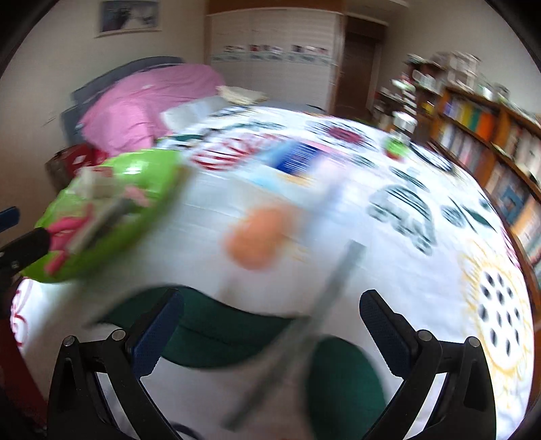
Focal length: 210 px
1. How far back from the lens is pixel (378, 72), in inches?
~121.7 in.
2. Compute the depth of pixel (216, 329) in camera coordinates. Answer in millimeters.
~138 mm.
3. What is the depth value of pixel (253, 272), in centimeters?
~17.4 cm.
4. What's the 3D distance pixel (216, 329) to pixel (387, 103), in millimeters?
~2541 mm.
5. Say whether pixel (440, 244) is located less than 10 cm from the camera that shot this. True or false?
False.
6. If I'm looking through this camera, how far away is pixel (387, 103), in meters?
~1.722 m.
